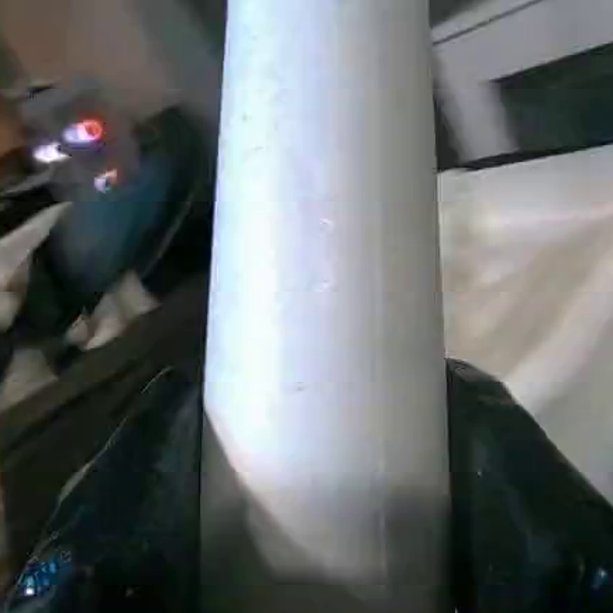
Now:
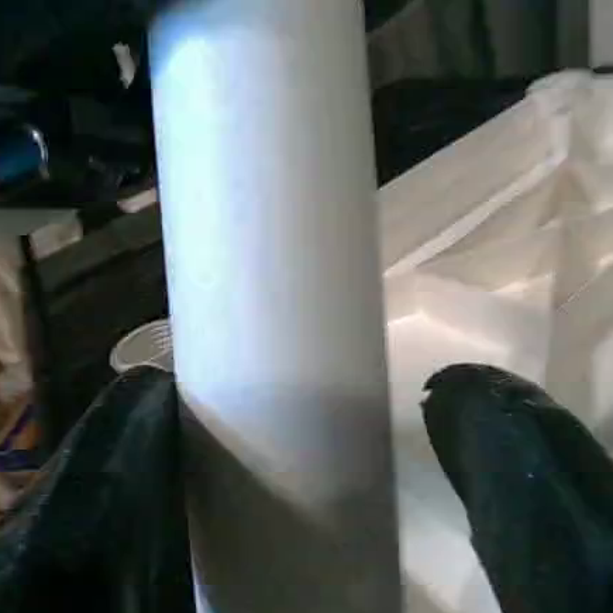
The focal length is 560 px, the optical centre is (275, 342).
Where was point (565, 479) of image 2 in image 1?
on the gripper
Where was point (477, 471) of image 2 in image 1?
on the gripper
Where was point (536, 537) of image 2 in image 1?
on the gripper
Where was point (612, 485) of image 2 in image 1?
on the gripper
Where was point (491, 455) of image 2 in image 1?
on the gripper
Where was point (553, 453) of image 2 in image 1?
on the gripper
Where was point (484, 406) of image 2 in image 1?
on the gripper
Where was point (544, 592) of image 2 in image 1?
on the gripper
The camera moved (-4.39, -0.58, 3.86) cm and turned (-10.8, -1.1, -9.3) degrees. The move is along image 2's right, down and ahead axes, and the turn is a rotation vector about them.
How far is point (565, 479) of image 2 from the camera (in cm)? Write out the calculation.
Same point in image 1: it moves with the camera, so can't triangulate
Estimated depth ≈ 6.8 cm
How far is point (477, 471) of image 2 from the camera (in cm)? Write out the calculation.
Same point in image 1: it moves with the camera, so can't triangulate
Estimated depth ≈ 8.2 cm
